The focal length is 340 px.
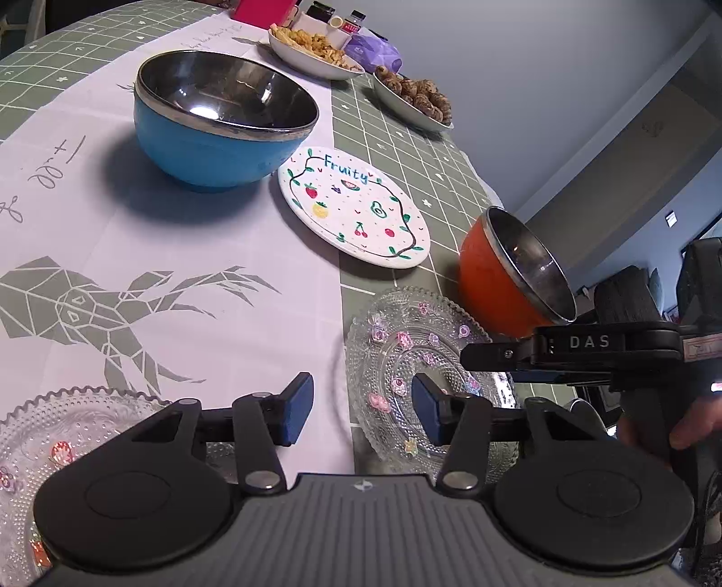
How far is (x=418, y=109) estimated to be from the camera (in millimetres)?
513

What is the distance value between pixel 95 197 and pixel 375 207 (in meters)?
0.229

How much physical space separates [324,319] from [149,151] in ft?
0.494

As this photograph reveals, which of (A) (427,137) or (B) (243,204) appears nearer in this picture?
(B) (243,204)

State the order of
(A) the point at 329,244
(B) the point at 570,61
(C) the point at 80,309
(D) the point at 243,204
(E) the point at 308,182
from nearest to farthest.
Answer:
(C) the point at 80,309, (D) the point at 243,204, (A) the point at 329,244, (E) the point at 308,182, (B) the point at 570,61

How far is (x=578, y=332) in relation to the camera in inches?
5.64

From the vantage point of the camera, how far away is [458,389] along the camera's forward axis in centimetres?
22.5

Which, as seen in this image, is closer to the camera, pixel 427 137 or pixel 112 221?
pixel 112 221

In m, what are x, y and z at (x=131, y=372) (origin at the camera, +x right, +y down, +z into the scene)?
(-0.102, 0.031, 0.121)

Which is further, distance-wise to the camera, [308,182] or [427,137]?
[427,137]

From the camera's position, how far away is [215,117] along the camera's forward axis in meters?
0.200

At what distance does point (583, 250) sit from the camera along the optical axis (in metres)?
2.009

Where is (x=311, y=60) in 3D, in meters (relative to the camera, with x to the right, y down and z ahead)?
(-0.076, -0.363, 0.406)

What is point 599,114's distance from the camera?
985 millimetres

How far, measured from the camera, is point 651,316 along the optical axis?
63.3 cm

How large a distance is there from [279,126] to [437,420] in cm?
21.4

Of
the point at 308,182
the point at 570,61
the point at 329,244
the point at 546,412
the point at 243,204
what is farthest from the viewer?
the point at 570,61

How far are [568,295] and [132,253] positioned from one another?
1.164ft

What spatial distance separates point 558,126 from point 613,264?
4.830 feet

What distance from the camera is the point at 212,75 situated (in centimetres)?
19.3

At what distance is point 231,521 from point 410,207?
1.021 ft

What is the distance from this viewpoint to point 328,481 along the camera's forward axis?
0.060m

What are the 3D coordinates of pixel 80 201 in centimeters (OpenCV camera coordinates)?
(-17.0, -6.1, 14.3)
